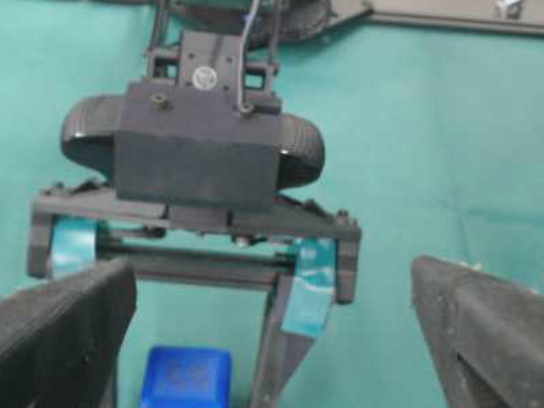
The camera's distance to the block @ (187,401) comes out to 385mm.
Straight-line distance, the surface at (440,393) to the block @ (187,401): 140mm.
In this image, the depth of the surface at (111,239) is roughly 368mm.
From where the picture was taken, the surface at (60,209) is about 348mm away.
